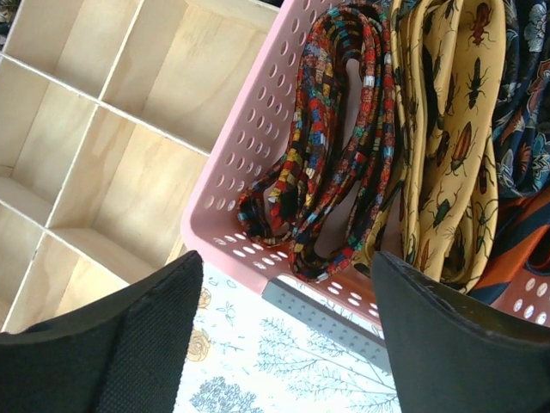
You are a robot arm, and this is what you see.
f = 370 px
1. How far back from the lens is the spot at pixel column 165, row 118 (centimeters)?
32.1 cm
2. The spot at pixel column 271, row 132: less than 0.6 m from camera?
Yes
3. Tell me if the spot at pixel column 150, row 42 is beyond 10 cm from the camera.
Yes
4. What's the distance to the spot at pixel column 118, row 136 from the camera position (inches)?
12.5 in
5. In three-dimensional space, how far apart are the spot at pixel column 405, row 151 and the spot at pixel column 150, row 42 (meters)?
0.218 m
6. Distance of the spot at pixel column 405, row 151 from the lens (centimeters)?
22.3 cm
